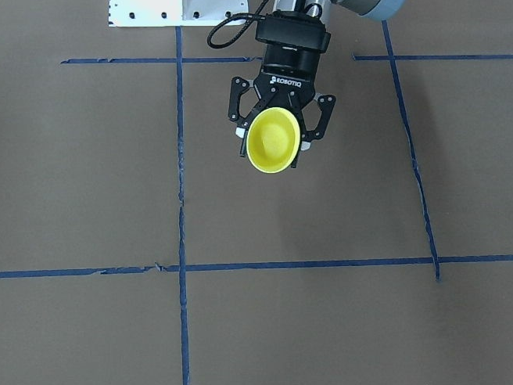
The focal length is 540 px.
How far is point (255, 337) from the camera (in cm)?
79.4
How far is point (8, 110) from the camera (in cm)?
93.1
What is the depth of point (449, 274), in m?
0.85
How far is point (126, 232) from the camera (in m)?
0.85
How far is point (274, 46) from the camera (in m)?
0.70
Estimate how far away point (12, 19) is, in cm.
101.5
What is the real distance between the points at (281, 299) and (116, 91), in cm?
46.5
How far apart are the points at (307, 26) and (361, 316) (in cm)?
43.4
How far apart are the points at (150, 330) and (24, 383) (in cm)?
18.7
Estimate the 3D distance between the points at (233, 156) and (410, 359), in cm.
42.1
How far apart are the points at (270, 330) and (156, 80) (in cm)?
48.2
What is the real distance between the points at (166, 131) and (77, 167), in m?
0.16
